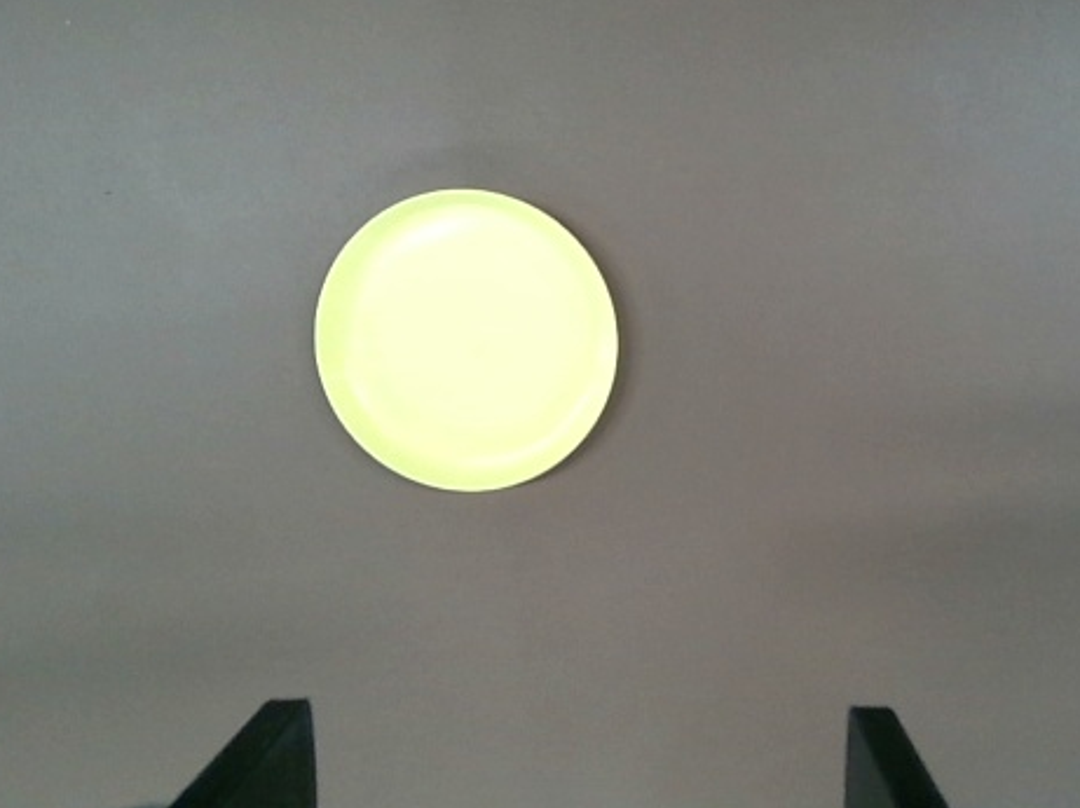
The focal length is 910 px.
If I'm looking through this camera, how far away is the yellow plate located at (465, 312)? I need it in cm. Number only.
56.4
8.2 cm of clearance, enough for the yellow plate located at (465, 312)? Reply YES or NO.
NO.
